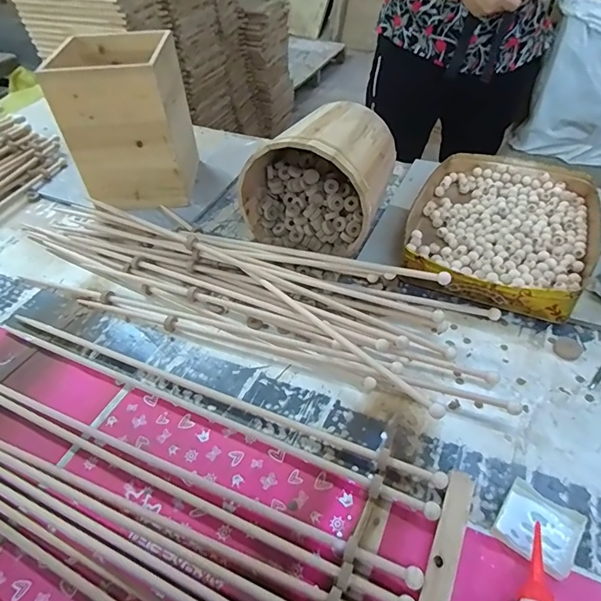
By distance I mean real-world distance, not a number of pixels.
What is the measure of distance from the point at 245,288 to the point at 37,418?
0.352 meters

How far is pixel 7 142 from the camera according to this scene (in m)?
1.012

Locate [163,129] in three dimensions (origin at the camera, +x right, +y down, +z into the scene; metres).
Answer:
(-0.253, -0.315, 0.802)

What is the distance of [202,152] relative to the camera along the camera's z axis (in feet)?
3.534

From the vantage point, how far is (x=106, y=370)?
0.649 metres

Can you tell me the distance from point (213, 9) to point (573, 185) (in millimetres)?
1272

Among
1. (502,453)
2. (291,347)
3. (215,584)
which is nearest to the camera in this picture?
(215,584)

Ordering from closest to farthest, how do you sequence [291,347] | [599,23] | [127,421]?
1. [127,421]
2. [291,347]
3. [599,23]

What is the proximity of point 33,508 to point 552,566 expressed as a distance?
0.580 meters

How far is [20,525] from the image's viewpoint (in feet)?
1.654

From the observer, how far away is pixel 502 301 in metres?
0.667

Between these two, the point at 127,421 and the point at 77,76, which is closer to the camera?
the point at 127,421

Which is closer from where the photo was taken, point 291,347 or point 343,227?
point 291,347

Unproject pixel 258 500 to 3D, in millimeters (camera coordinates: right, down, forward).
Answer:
(-50, 234, 511)

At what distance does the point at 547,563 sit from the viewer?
451mm

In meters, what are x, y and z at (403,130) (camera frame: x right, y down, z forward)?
(0.251, -0.412, 1.056)

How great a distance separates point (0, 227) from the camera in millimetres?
911

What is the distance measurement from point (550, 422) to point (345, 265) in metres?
0.353

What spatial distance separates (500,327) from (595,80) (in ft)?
5.330

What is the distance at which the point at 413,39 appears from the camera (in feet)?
2.957

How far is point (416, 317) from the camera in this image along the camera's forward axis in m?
0.664

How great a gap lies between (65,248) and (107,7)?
754 millimetres

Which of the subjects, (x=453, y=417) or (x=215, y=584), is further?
(x=453, y=417)
